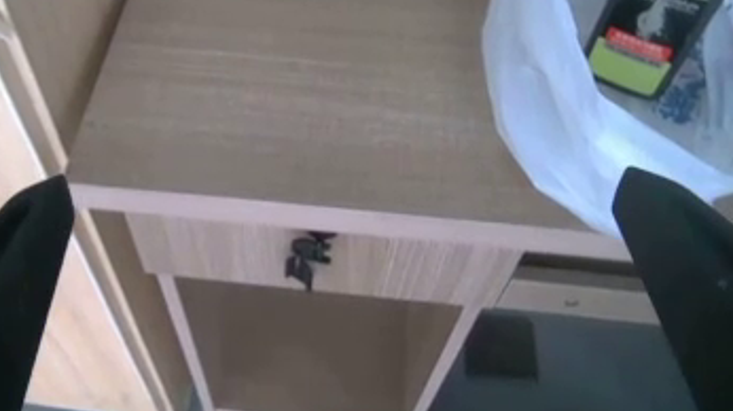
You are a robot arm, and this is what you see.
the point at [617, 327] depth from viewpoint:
125 centimetres
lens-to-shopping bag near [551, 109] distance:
42 centimetres
